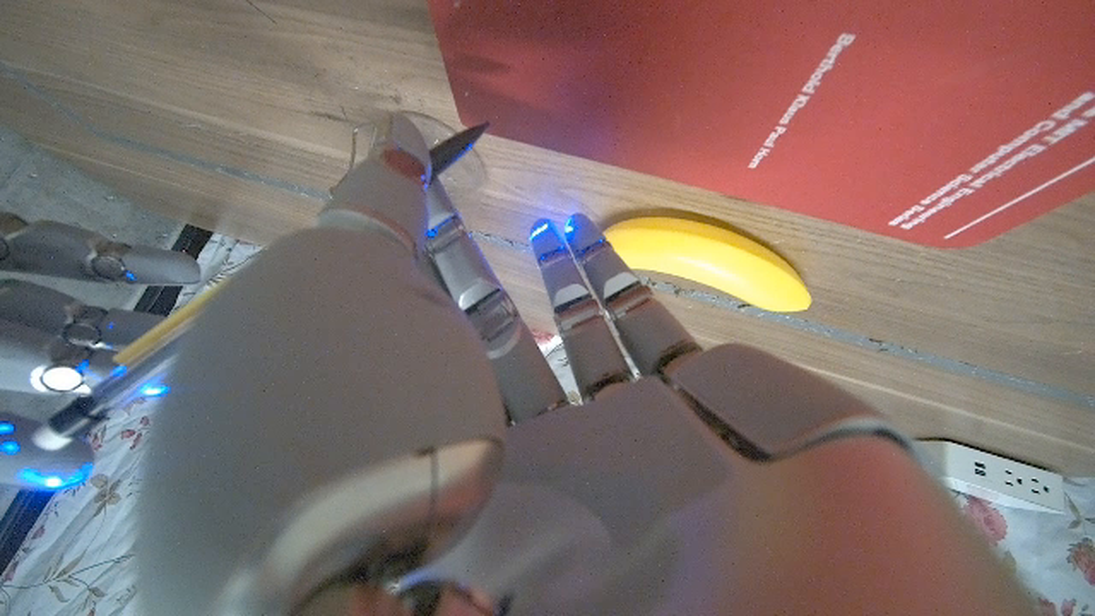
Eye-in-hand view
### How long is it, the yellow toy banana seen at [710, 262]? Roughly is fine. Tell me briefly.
The real-world length of the yellow toy banana seen at [710, 262] comes to approximately 140mm.

